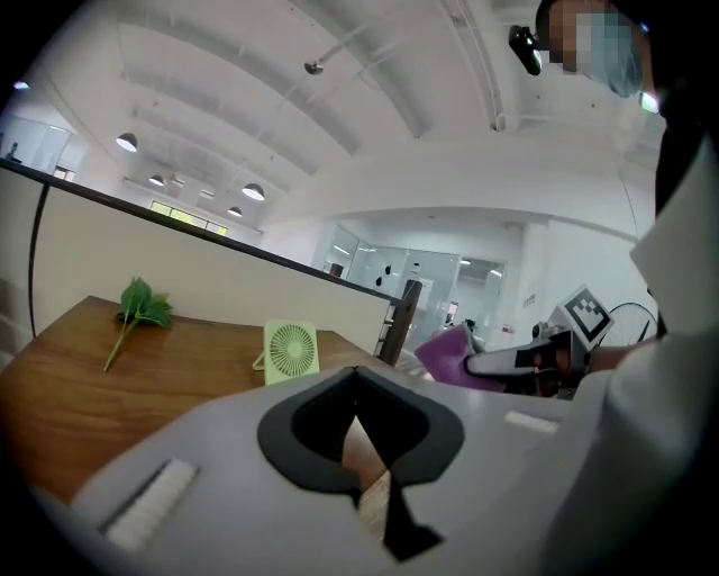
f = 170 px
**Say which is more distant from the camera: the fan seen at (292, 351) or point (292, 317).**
point (292, 317)

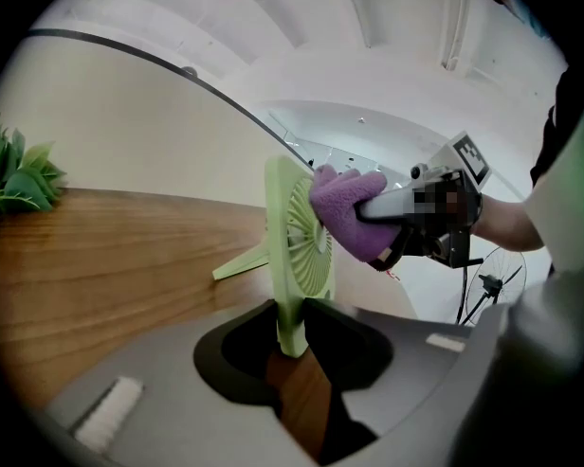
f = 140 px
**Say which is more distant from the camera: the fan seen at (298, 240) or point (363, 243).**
point (363, 243)

